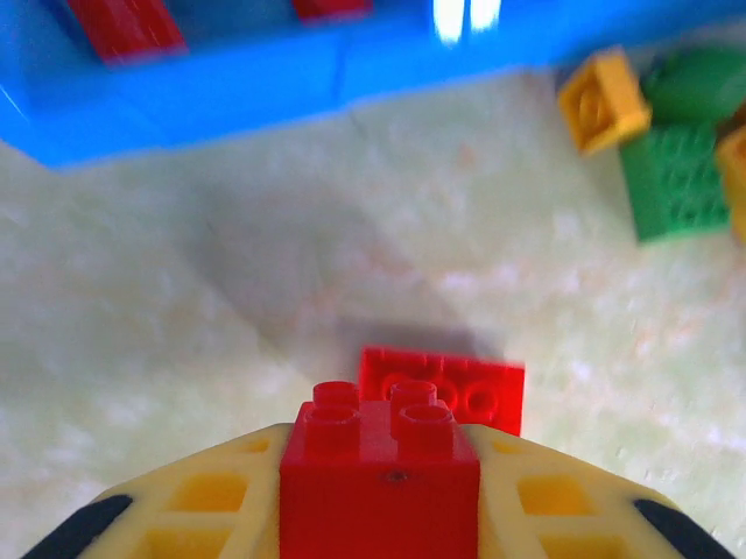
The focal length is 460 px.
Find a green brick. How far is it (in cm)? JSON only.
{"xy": [674, 185], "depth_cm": 19.5}
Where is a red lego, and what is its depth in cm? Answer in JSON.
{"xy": [366, 494], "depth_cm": 6.7}
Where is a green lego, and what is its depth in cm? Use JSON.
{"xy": [697, 86], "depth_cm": 19.9}
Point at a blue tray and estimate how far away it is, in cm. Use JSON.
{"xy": [260, 69], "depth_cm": 15.8}
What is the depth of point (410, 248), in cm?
20.2
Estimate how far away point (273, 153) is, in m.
0.201
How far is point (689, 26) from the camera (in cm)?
20.0
